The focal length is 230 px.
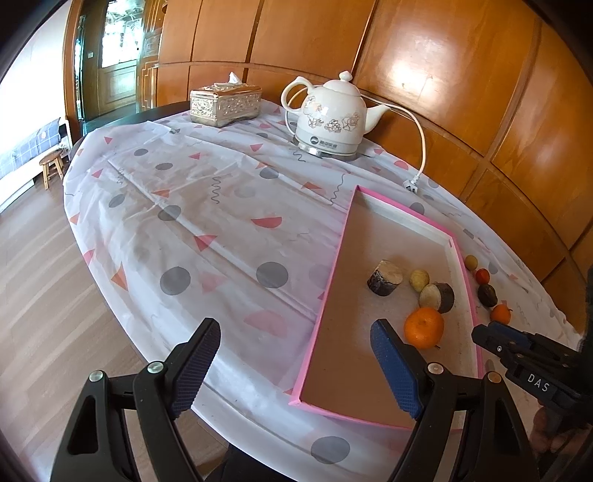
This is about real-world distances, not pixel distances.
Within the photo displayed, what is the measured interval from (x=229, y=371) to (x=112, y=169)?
0.388 meters

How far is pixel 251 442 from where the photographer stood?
5.11 inches

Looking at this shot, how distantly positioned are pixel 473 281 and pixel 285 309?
12.98 inches

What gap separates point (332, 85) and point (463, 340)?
1.604ft

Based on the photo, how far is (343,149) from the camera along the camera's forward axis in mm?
431

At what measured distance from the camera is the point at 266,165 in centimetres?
35.0

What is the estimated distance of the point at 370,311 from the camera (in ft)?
0.690

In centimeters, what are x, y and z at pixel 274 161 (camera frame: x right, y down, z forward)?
(-3.5, -16.8, 37.1)

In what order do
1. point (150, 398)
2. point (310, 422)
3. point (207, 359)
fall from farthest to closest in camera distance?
1. point (310, 422)
2. point (207, 359)
3. point (150, 398)

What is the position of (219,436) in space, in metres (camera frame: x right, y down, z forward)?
(-0.060, 0.142, 0.132)

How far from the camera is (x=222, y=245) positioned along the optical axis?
22.8 centimetres

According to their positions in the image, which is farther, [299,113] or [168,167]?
[299,113]

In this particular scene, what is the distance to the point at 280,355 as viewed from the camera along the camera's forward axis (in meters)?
0.169

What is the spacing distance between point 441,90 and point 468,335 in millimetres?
502

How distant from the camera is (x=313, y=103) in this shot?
1.243ft

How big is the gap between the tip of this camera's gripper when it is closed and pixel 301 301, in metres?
0.075

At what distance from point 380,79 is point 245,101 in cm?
34.3

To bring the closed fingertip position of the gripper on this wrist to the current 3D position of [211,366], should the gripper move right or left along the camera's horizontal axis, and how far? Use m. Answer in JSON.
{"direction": "left", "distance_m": 0.066}

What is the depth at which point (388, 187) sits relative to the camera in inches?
14.17

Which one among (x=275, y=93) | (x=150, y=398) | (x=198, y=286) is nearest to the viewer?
(x=150, y=398)

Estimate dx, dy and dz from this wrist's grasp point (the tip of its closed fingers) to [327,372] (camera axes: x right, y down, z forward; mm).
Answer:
(26, 56, 33)

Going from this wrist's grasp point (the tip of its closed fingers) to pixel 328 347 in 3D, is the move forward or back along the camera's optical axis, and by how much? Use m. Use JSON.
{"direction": "forward", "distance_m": 0.047}

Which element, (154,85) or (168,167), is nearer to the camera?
(168,167)

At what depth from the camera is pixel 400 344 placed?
8.6cm

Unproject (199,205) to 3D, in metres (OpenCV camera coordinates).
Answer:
(-0.119, -0.066, 0.264)

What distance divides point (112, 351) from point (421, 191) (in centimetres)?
61.3
